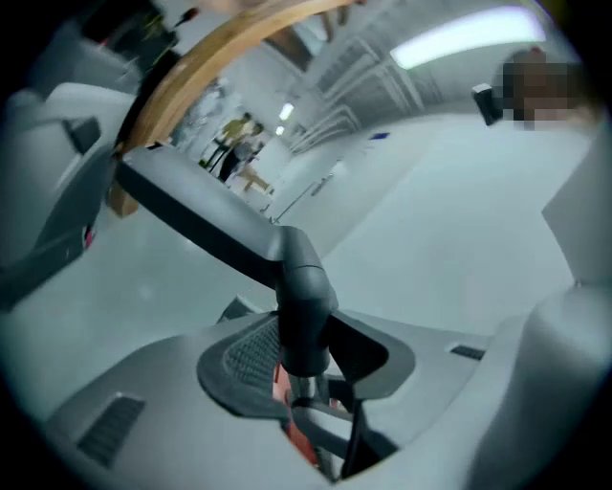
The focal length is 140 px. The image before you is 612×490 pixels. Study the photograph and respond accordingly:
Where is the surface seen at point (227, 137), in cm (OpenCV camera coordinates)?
(-166.8, -225.0, 247.5)

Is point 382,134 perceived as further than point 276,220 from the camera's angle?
No

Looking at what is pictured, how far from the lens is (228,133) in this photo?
2483mm

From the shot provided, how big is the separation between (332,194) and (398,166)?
0.644 metres

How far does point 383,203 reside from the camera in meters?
0.827

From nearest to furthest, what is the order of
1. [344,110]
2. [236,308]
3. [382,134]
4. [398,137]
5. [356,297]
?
[236,308]
[356,297]
[398,137]
[382,134]
[344,110]

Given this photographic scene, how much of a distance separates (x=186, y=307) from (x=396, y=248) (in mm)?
1059

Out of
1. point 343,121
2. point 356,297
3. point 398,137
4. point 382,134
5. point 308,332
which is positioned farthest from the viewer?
point 343,121

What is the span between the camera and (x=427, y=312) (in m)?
0.395

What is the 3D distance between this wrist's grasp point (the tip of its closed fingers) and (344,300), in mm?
649

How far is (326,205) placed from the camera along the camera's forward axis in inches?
52.83

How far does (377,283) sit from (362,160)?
4.205ft

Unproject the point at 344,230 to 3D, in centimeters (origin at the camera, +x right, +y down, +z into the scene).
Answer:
(27.1, -8.1, 96.2)

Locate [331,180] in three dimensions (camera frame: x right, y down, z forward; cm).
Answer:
(30.6, -71.5, 158.4)

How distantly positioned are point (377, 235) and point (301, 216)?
39.01 inches

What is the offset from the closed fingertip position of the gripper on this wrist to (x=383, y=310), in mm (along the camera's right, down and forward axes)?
(318, 230, 410)

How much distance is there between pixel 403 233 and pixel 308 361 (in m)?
0.744

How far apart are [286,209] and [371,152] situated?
136.5 cm

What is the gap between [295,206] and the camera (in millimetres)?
1926

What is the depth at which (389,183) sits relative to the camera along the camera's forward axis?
87.6cm

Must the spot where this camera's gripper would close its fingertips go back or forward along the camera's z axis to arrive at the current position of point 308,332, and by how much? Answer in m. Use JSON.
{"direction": "back", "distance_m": 0.031}

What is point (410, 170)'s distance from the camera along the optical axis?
78.5 centimetres

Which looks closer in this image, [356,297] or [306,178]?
[356,297]

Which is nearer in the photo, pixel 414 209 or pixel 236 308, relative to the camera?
pixel 236 308

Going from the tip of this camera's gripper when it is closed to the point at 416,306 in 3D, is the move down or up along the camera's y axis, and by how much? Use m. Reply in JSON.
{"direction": "down", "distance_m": 0.189}

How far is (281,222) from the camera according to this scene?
1991 mm

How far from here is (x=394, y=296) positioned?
0.521 meters
